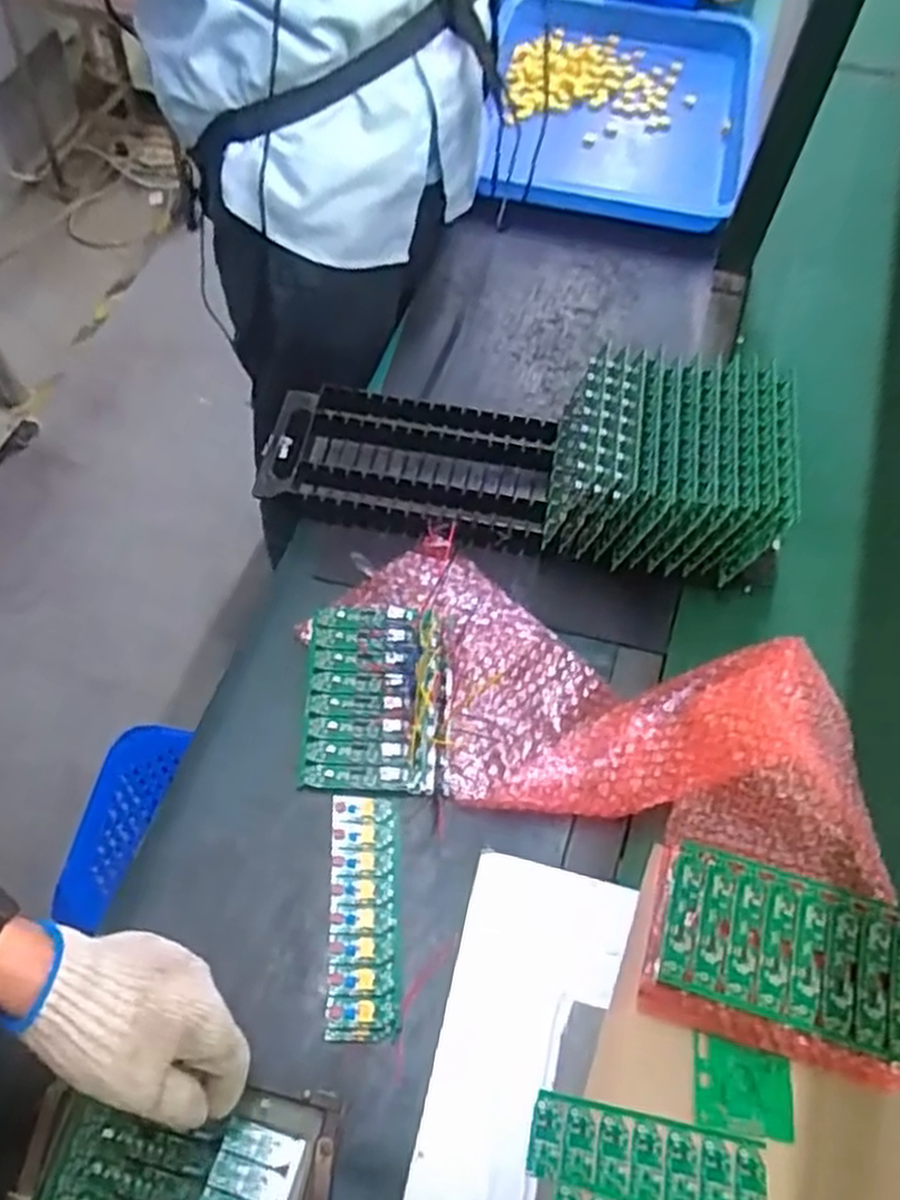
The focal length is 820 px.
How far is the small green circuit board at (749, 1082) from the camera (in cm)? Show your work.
Endpoints: (743, 1046), (743, 1139)
True span ≈ 5.9 cm
Span in the image = 1139 - 1046 = 93 px
Distance from the camera = focal length * true span / span in the image = 820 * 5.9 / 93 = 52.0 cm
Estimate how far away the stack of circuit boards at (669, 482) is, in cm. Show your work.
Endpoints: (550, 471), (797, 471)
True span ≈ 20.9 cm
Span in the image = 797 - 550 = 247 px
Distance from the camera = focal length * true span / span in the image = 820 * 20.9 / 247 = 69.4 cm
